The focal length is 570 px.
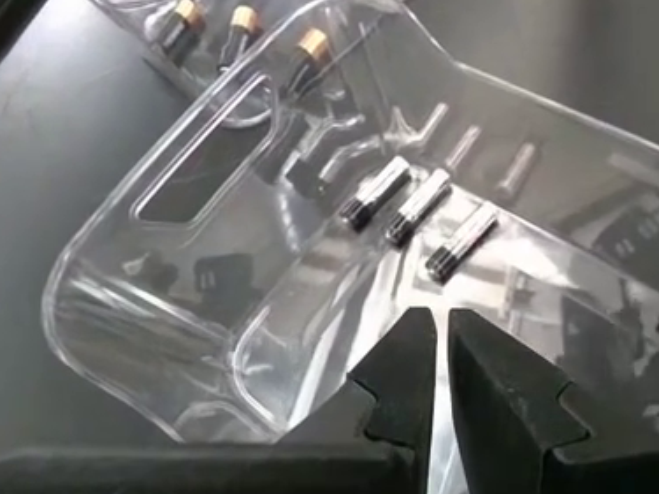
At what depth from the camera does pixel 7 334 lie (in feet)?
1.04

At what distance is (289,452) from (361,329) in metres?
0.22

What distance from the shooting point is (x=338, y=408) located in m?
0.07

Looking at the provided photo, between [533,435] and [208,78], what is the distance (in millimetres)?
335

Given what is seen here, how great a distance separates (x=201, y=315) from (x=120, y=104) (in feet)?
0.55

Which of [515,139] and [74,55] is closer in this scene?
[515,139]

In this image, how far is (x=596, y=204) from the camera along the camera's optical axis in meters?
0.25

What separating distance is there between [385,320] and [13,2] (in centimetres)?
38.8

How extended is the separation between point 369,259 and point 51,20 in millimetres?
327

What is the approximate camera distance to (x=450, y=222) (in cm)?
26.7

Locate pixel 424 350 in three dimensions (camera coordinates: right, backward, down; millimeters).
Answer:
(14, -83, 15)

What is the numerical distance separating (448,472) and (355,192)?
0.462 feet

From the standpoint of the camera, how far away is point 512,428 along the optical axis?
6.5cm

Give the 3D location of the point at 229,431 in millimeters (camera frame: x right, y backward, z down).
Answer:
(-42, -249, 79)

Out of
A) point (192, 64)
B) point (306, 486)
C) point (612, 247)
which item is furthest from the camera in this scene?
point (192, 64)

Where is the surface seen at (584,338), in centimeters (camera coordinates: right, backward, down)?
(10.6, -22.7, 3.8)

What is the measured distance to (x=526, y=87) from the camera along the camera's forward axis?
0.29 meters

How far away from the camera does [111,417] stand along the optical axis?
274 mm

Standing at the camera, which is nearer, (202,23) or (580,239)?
(580,239)

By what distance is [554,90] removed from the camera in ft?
0.93

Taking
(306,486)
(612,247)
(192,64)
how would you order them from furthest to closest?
(192,64), (612,247), (306,486)

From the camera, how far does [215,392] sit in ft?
0.86

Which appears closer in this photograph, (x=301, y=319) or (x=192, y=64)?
(x=301, y=319)
